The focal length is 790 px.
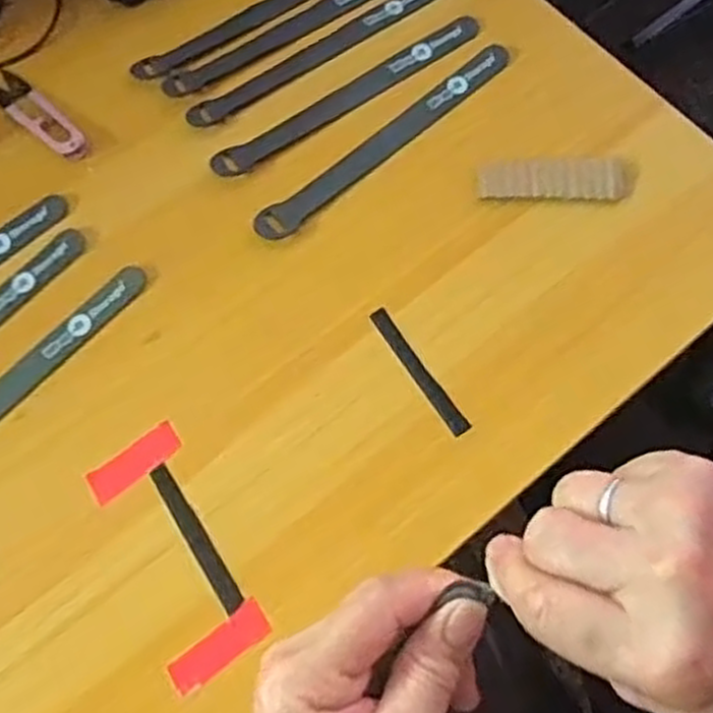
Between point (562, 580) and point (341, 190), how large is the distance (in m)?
0.287

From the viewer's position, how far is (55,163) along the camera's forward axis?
0.523 meters

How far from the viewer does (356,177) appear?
1.579ft

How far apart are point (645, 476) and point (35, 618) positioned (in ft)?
1.100

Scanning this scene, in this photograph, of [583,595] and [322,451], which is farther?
[322,451]

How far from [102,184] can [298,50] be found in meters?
0.155

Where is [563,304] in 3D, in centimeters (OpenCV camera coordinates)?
(12.3, -3.3, 45.1)

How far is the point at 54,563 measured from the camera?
1.532 feet

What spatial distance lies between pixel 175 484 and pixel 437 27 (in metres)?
0.330

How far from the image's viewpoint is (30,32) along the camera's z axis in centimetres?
56.9

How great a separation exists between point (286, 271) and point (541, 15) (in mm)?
244

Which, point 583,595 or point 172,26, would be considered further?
point 172,26

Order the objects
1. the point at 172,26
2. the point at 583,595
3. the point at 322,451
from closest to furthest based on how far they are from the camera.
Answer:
the point at 583,595 < the point at 322,451 < the point at 172,26

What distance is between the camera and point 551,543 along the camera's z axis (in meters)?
0.275

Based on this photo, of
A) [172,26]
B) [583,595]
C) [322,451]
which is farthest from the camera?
[172,26]

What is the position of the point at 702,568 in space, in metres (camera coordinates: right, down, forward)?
(0.107, 0.062, 0.243)

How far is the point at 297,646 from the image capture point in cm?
29.0

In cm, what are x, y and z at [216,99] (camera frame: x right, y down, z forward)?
(-9.1, -17.4, 52.0)

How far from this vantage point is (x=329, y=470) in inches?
17.34

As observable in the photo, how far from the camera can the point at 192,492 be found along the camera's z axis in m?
0.441

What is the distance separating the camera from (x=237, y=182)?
1.616 feet

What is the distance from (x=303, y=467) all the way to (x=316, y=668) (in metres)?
0.167
